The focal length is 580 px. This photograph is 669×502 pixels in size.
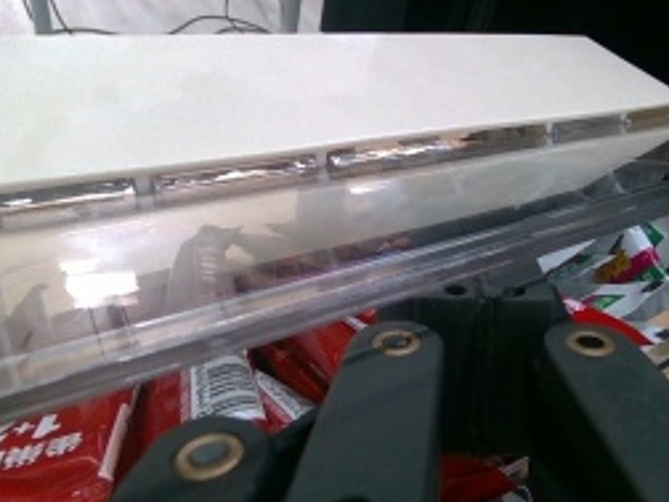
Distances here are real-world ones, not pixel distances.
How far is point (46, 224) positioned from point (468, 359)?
84mm

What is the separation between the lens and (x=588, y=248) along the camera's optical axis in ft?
0.688

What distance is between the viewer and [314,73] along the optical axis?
0.184m

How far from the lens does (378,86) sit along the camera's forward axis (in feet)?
0.609

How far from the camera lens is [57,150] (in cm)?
13.3

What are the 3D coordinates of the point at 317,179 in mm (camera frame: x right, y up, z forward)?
(-4, 19, 158)

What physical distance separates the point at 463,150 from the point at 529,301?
0.106m

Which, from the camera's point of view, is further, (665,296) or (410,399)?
(665,296)

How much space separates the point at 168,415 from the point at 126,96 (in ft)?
0.272

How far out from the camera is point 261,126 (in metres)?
0.155

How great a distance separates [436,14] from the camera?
166.5 centimetres

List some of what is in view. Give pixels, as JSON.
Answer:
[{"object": "lid", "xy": [258, 274]}]

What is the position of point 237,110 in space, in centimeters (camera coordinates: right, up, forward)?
(-2.5, 3.7, 15.9)

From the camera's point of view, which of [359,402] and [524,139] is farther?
[524,139]

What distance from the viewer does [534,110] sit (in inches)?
7.67

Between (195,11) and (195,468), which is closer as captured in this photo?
(195,468)

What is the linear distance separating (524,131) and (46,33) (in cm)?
187.0

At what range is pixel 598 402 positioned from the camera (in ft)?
0.204
